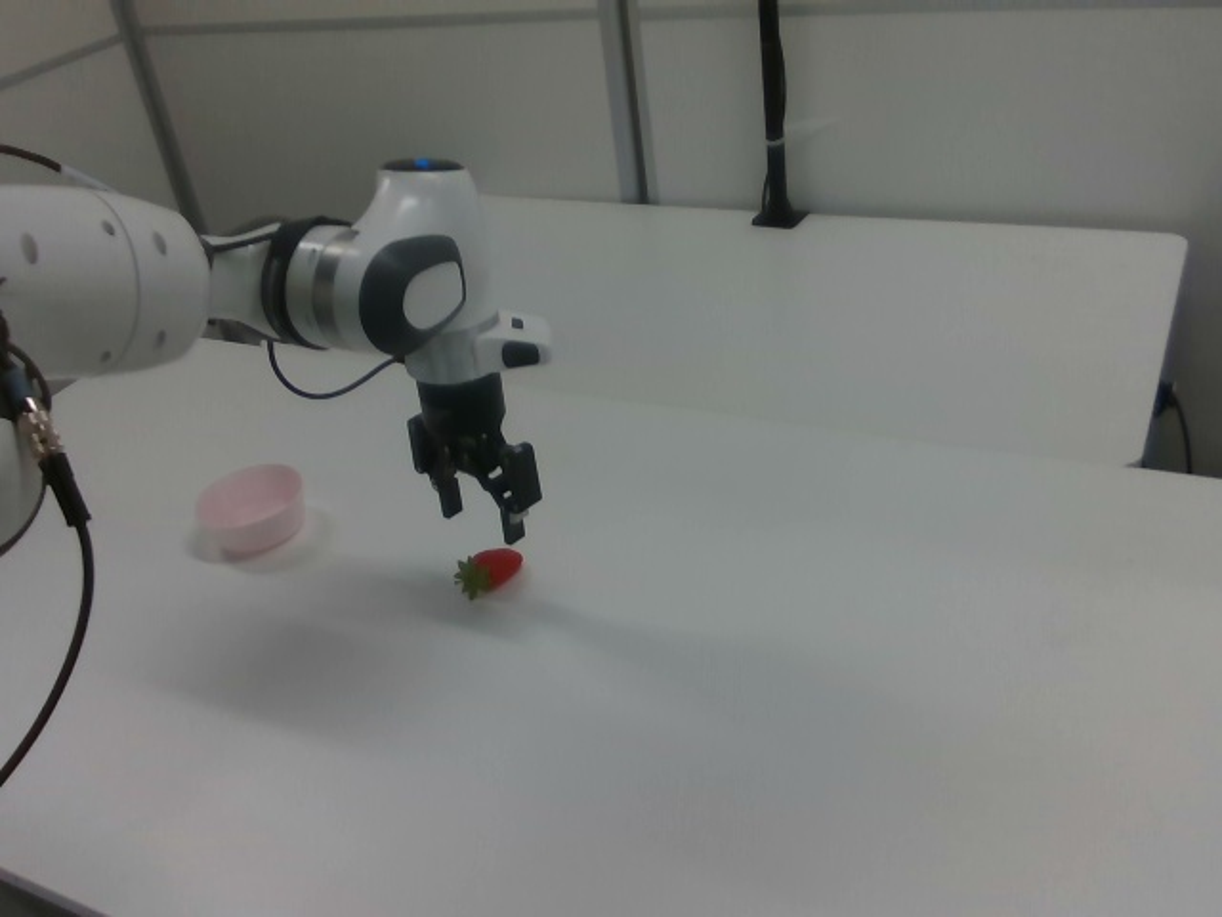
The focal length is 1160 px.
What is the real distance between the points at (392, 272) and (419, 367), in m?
0.139
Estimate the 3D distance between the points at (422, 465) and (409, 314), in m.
0.261
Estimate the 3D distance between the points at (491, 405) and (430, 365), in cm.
7.0
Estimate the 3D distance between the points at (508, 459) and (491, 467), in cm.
3.9
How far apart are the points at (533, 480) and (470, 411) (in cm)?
8.6
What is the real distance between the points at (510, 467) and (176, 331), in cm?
37.7
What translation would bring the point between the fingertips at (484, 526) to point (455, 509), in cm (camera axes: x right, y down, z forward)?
-3.0, -1.5, 2.2
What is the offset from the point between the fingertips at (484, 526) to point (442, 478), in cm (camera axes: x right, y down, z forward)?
-3.9, -4.6, -0.7
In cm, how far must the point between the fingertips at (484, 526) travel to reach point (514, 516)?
6.2
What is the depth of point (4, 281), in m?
0.595
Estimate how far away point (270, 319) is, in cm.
91.2
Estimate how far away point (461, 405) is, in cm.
100.6
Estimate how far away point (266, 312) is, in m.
0.908
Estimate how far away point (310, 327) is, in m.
0.896
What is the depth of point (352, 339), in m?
0.883
